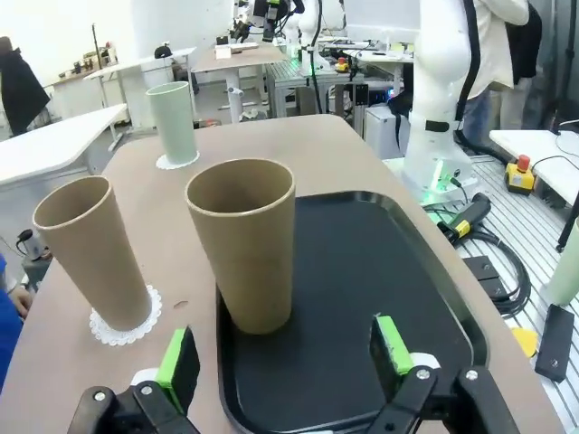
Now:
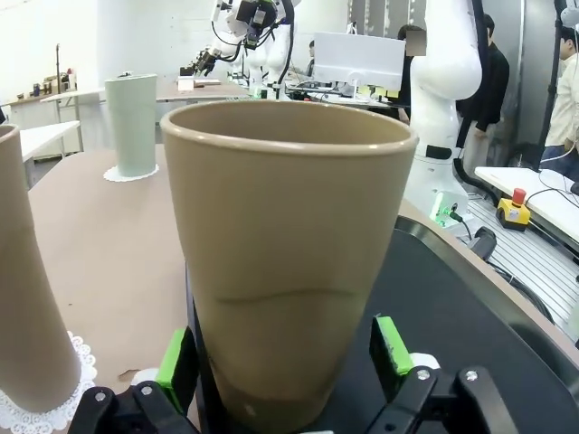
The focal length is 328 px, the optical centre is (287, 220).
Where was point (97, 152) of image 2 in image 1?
[147, 141]
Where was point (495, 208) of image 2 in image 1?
[504, 171]
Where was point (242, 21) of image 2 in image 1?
[258, 16]
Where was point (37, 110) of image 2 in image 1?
[81, 88]
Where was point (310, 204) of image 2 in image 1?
[233, 232]
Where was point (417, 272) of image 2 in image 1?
[376, 238]
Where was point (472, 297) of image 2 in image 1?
[413, 259]
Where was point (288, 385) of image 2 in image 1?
[251, 302]
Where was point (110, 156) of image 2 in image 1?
[159, 146]
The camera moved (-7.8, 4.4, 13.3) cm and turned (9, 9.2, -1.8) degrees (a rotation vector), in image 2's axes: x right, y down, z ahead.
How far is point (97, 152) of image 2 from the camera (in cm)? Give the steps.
In image 1: (147, 141)
Lens distortion: too large to triangulate
Depth ≈ 60.0 cm
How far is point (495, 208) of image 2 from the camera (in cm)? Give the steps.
In image 1: (504, 171)
Lens distortion: too large to triangulate
Depth ≈ 82.2 cm
